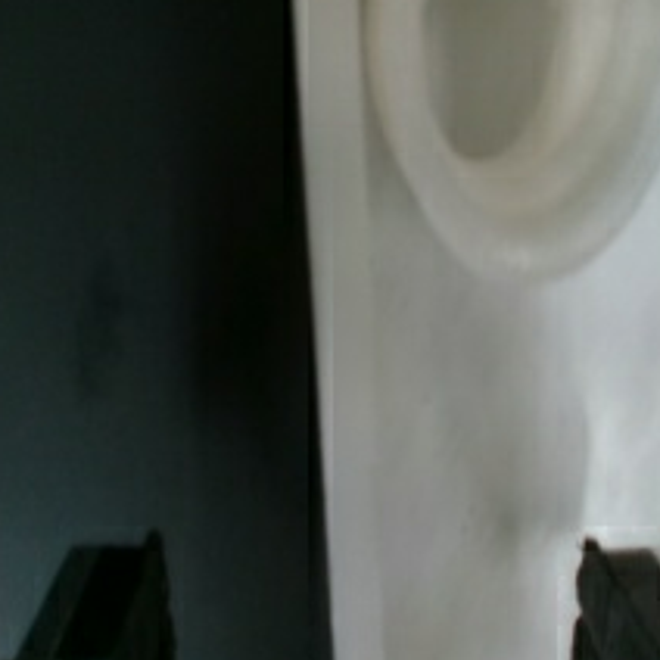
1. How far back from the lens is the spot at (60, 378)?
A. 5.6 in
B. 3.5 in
B
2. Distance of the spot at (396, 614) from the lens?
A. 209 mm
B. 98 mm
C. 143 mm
B
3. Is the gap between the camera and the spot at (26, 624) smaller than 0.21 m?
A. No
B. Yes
B
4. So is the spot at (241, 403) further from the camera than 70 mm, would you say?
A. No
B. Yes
B
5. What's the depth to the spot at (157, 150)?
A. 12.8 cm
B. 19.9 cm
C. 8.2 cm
C
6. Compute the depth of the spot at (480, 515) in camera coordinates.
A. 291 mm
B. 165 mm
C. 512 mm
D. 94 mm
D
